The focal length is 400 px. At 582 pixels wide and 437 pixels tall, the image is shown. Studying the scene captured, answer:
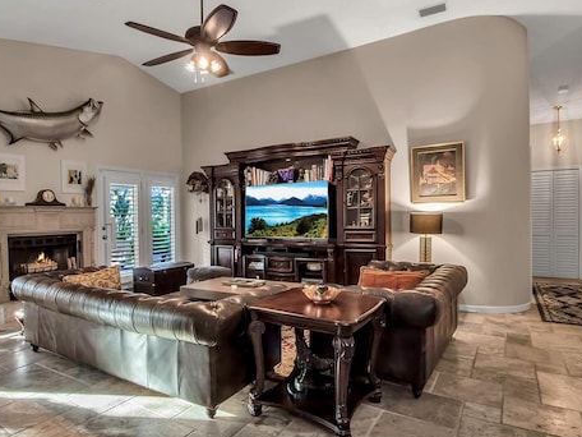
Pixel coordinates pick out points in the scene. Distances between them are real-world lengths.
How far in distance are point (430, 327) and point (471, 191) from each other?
3.07 meters

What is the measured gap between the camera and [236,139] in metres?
7.16

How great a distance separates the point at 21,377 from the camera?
298 centimetres

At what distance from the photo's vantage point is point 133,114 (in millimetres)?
6705

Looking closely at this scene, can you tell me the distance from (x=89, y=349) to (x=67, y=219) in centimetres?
322

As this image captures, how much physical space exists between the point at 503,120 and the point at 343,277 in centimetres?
286

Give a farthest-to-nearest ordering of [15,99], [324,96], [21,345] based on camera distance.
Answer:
[324,96]
[15,99]
[21,345]

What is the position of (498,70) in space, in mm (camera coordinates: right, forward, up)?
(2592, 5366, 1861)

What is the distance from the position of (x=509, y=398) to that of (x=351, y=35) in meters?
4.81

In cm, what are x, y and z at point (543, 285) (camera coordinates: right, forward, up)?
(436, 740, -118)

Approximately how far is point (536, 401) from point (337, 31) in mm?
4830

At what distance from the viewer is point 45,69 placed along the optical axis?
212 inches

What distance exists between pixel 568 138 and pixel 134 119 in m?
8.24

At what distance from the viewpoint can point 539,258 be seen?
27.5ft

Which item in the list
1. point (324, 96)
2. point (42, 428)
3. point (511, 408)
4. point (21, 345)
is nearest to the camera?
point (42, 428)

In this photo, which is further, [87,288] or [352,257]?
[352,257]

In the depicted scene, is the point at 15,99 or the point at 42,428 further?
the point at 15,99

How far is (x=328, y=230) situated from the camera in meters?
5.81

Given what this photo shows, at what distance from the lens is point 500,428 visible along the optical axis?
247cm

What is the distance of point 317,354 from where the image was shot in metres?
2.94

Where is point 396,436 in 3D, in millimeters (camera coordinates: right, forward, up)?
(598, 2337, -1258)

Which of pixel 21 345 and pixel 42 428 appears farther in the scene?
pixel 21 345

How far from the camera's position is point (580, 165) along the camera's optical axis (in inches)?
320
